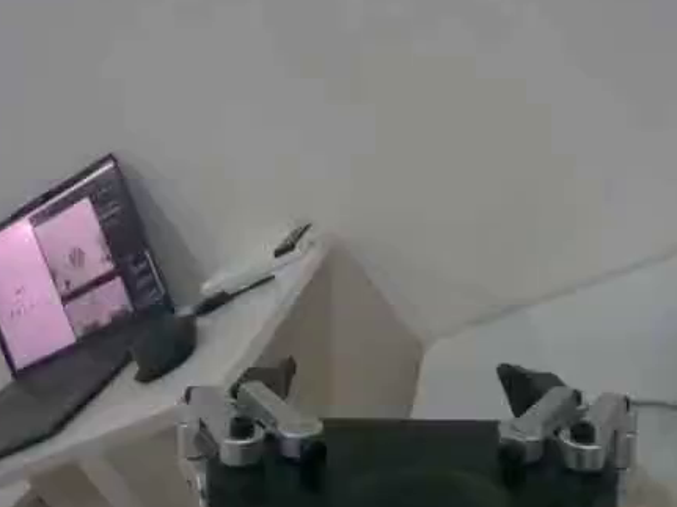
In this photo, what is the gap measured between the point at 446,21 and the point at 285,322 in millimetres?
480

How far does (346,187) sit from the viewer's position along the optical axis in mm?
695

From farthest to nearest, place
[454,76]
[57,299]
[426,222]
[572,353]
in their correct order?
[57,299] > [426,222] > [454,76] > [572,353]

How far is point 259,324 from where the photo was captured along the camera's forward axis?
1.693 feet

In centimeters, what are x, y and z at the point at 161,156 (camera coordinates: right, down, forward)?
(-25.1, -13.9, 75.0)

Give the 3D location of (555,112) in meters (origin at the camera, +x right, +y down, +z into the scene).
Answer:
(0.255, -0.166, 0.589)

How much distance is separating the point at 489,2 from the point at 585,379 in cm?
42.1

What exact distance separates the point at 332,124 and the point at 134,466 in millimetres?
751

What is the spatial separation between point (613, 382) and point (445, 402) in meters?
0.185

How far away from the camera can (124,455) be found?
99.2cm

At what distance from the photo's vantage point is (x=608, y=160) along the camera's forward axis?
59.3cm

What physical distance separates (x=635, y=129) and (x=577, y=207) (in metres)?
0.111

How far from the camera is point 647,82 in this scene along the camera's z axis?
55.1cm

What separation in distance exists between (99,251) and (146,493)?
1.695 ft

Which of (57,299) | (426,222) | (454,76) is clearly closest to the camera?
(454,76)

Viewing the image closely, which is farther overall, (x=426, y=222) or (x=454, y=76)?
(x=426, y=222)

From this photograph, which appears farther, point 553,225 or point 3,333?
point 3,333

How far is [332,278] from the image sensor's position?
2.468ft

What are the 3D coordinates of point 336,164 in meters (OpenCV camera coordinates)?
(-0.001, -0.119, 0.686)

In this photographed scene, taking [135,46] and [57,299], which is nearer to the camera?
[135,46]

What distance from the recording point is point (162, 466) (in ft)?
3.203

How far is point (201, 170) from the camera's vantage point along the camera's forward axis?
29.23 inches

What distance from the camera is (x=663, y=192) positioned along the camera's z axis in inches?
23.21
